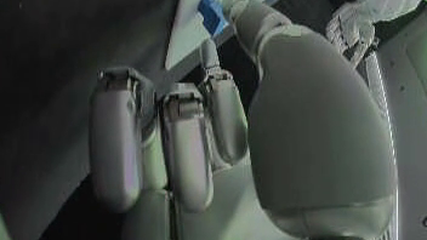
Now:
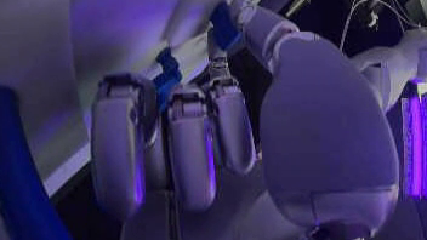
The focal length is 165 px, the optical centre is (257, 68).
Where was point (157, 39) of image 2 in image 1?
out of view
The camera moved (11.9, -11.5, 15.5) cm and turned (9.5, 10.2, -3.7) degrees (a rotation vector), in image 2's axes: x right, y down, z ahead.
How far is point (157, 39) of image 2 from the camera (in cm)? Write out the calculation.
In image 1: out of view, so can't triangulate
Depth by eye ≈ 10.0 cm
